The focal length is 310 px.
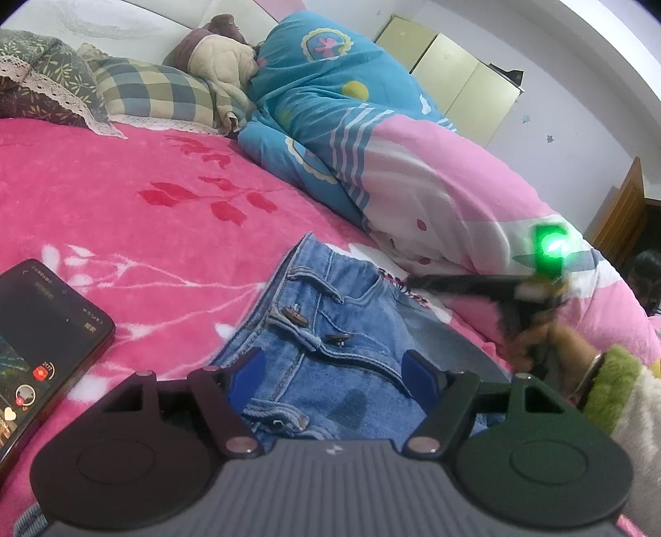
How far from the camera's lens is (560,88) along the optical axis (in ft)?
5.50

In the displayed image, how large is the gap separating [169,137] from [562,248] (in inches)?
21.13

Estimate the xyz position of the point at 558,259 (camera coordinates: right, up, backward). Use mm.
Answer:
(203, 21, -223)

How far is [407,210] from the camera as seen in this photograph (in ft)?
1.42

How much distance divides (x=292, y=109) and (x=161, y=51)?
1.360 feet

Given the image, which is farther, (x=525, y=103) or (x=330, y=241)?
(x=525, y=103)

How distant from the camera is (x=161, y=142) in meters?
0.36

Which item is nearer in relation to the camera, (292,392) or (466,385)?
(466,385)

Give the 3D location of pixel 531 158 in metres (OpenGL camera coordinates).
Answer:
(1.615, 1.016, -1.973)

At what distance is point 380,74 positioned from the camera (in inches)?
22.29

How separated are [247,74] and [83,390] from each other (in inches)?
29.60

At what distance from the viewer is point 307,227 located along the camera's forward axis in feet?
1.31

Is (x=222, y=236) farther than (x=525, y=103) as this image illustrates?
No

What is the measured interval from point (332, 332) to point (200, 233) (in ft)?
0.45

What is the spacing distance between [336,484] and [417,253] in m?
0.45

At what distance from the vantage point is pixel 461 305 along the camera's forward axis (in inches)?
17.85

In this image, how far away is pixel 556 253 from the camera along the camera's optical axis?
0.22 m

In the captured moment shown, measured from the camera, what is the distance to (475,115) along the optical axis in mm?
1724

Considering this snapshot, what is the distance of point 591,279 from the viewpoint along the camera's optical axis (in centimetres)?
38.5

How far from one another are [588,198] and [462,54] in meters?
1.59

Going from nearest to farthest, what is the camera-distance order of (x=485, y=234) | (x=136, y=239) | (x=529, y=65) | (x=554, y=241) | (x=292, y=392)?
(x=292, y=392) < (x=136, y=239) < (x=554, y=241) < (x=485, y=234) < (x=529, y=65)

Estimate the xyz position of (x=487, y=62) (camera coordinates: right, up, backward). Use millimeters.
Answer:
(1270, 1806, -1809)

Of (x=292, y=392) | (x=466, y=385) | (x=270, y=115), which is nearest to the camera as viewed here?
(x=466, y=385)
